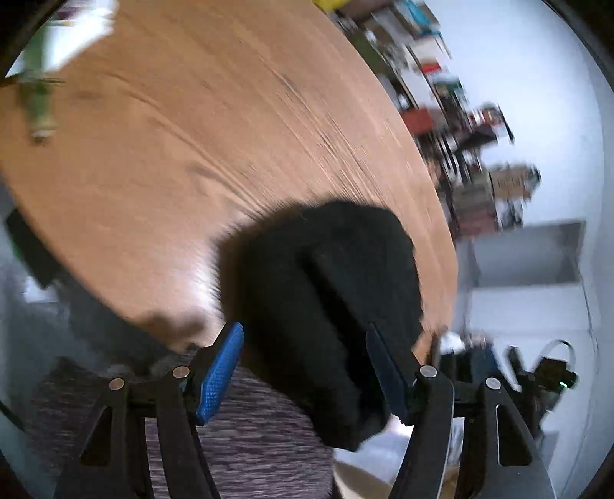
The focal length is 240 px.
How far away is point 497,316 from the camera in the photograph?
278.7 cm

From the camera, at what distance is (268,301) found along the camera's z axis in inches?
6.92

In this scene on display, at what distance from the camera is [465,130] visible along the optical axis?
1.489 m

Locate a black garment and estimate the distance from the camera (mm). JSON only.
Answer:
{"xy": [330, 299], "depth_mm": 196}

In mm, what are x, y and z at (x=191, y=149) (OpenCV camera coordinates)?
(-96, -98, 172)

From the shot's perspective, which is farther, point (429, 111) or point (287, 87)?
point (429, 111)

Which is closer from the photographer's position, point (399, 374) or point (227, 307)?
point (399, 374)

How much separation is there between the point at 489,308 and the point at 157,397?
4.251 meters

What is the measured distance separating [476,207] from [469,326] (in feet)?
6.255

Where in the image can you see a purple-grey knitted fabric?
[246, 441]

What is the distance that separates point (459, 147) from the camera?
162.8 centimetres

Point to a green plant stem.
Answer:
(38,100)

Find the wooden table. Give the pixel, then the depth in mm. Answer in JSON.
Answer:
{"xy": [215, 146], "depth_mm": 187}

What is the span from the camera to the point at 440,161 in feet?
6.332

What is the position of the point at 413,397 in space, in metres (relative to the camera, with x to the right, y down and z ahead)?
(0.039, 0.047, 0.069)

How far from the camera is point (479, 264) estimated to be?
376.7 cm

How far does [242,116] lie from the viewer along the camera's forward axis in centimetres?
20.3

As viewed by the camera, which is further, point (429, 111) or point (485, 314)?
point (485, 314)

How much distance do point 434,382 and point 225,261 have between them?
17.6cm

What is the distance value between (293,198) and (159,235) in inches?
5.63

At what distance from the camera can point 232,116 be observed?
0.642ft
